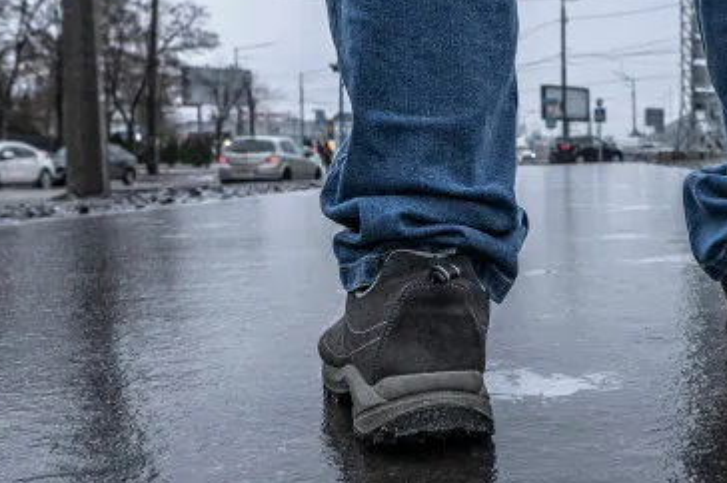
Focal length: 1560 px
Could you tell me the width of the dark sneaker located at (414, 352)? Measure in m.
0.104 m
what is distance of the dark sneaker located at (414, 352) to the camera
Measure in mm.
960 mm
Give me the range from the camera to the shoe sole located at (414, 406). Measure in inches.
37.0 in
